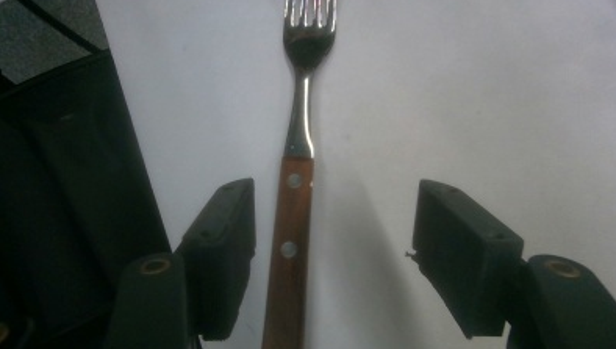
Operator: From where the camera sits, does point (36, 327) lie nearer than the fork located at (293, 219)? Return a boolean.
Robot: false
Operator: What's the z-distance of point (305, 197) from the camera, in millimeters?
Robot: 140 mm
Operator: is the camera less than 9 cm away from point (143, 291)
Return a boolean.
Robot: true
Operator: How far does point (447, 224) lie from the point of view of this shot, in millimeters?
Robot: 82 mm
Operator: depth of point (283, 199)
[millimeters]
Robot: 140 mm
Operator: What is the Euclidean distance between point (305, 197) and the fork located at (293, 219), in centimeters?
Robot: 1.0 cm
